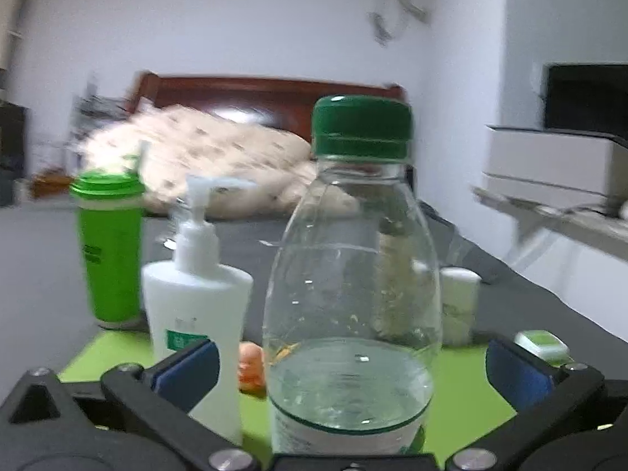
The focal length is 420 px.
Prompt: With pixel x growing to the right, is the x of the dark green cap near [362, 126] minus the x of the orange toy positive or negative?
Response: Positive.

Prompt: Suppose you tipped the photo onto its side so its top edge faced right. Which of the bright green cup or the orange toy would sit nearer the left edge?
Response: The orange toy.

Prompt: When the wrist drifts left in the image from above the orange toy, is it going away from or toward the bright green cup?
Response: Toward.

Prompt: Dragging a cursor across the photo from the right edge to the left edge, which would it pass first, the bright green cup or the dark green cap near [362, 126]?
Response: The dark green cap.

Prompt: With depth measured from the camera, does `depth(the dark green cap near [362, 126]) > depth(the bright green cup)` hold?
Response: No.

